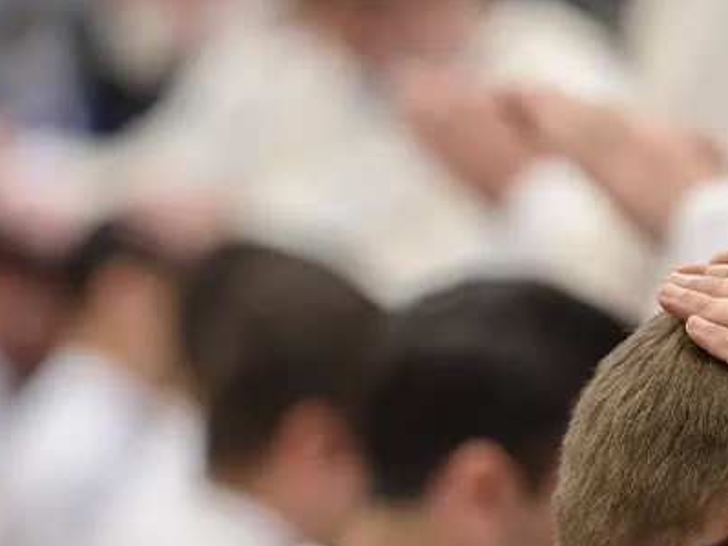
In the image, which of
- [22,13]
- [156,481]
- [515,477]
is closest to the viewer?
[515,477]

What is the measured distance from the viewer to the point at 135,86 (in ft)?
54.4

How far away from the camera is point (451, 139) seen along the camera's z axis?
27.8 feet

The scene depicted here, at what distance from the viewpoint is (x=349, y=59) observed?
13124mm

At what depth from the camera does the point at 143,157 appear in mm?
14328

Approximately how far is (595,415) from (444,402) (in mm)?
2051

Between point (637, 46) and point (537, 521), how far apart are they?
11.2 feet

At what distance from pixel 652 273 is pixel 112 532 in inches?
66.7

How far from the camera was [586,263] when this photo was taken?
836 centimetres

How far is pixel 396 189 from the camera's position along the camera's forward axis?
11932mm

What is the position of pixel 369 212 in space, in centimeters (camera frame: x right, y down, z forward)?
(1, -14, 1186)

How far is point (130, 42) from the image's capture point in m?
16.3

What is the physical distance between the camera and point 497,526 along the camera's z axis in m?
6.58

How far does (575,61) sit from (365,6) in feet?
3.90

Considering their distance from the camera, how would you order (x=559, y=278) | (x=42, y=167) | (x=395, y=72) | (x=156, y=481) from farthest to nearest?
1. (x=42, y=167)
2. (x=395, y=72)
3. (x=156, y=481)
4. (x=559, y=278)

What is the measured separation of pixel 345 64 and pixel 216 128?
766mm

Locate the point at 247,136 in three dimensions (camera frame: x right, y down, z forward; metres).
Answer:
(-0.32, -0.37, 13.76)

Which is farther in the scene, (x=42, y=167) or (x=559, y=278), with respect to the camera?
(x=42, y=167)

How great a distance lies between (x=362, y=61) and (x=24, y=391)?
62.8 inches

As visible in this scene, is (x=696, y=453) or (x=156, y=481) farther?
(x=156, y=481)

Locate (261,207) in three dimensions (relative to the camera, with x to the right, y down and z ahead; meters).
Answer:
(-0.25, -0.16, 12.35)

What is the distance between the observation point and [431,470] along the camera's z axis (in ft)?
21.9

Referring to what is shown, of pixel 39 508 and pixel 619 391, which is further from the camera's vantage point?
pixel 39 508
